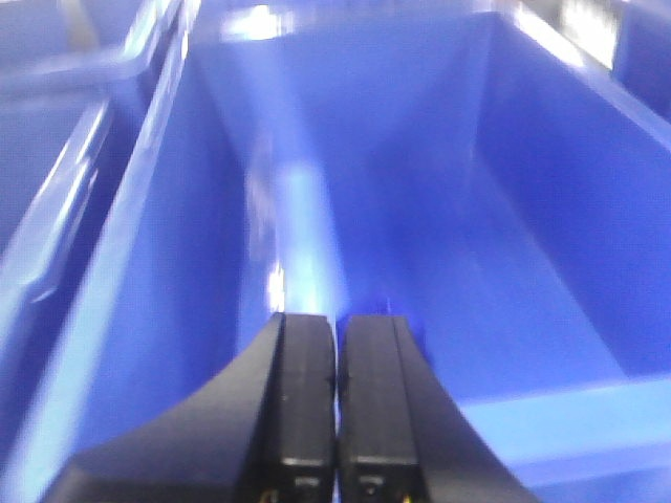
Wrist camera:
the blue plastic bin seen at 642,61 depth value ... 520 mm
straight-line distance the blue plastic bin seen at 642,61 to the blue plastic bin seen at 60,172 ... 539 mm
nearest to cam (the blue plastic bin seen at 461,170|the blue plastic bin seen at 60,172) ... The blue plastic bin seen at 60,172
